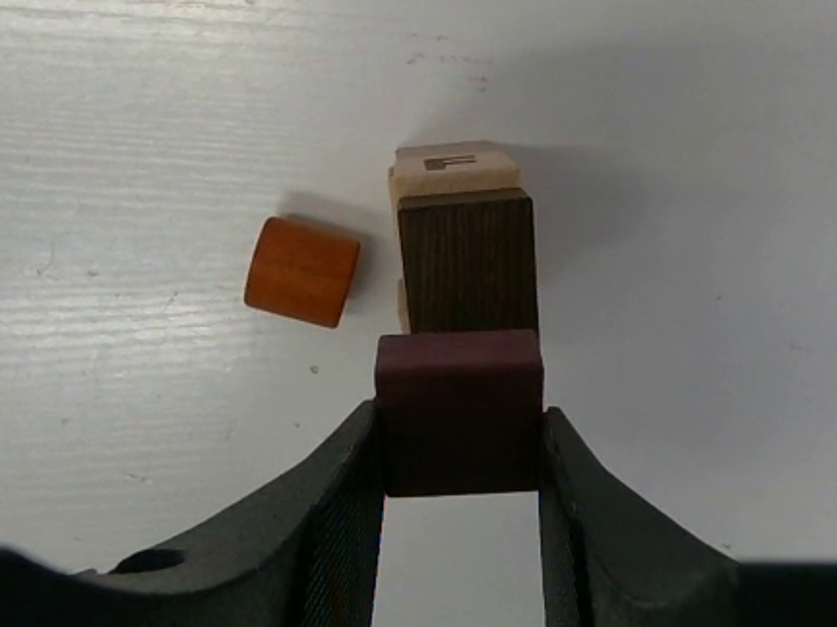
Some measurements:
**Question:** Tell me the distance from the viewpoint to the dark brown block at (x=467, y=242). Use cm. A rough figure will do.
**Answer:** 17

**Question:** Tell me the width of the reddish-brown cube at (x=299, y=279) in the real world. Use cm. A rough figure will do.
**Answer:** 3

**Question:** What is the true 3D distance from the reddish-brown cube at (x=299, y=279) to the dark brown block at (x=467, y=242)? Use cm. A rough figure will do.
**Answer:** 8

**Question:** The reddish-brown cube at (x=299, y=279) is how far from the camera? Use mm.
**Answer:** 228

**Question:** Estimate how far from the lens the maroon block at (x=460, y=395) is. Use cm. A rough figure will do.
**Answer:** 13

